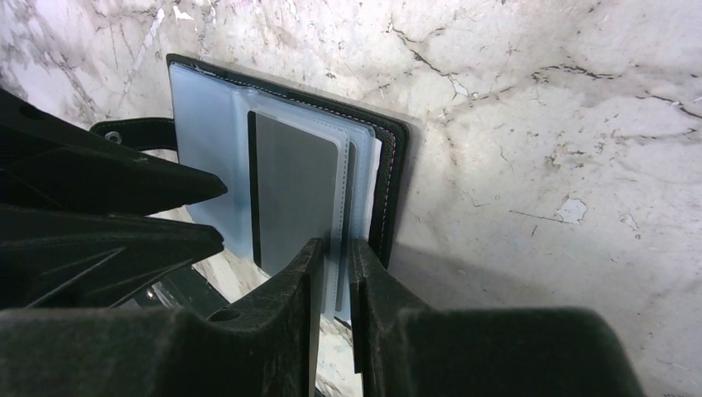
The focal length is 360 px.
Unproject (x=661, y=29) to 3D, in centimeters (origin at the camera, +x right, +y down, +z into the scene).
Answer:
(7.0, -3.9, 8.0)

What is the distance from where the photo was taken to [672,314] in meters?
0.094

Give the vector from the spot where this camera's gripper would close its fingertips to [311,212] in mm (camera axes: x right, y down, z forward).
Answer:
(-12, -13, 11)

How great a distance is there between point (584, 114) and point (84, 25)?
0.349 m

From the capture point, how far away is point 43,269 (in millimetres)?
134

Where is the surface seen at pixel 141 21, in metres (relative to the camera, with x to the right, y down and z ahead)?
(-0.132, -0.112, 0.222)

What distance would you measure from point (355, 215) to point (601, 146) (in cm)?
8.7

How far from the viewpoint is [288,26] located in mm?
149

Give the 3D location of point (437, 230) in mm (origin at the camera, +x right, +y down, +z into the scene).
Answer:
(31, 11, 131)

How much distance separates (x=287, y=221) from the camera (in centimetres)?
17.3

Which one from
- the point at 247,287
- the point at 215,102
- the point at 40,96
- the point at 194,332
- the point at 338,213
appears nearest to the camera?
the point at 194,332

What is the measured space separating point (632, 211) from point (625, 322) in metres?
0.033

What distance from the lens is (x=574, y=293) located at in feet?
0.352

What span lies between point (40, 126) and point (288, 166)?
100 millimetres

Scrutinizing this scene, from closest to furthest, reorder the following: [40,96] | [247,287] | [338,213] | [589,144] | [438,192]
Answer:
[589,144] → [438,192] → [338,213] → [247,287] → [40,96]

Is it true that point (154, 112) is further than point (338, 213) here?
Yes

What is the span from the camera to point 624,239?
96 mm

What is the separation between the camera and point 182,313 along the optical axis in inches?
1.33

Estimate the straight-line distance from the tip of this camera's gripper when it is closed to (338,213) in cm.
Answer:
1.3

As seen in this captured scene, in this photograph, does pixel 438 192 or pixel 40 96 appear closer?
pixel 438 192

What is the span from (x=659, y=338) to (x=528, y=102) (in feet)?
0.243

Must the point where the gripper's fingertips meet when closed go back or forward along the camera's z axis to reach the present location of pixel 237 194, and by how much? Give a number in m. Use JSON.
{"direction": "forward", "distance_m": 0.045}

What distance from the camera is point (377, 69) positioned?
12.8cm

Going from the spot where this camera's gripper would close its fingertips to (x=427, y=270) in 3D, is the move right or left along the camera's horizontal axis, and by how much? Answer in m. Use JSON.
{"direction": "right", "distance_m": 0.035}

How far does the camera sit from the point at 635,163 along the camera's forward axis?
9.0 cm

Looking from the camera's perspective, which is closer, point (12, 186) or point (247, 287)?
point (12, 186)
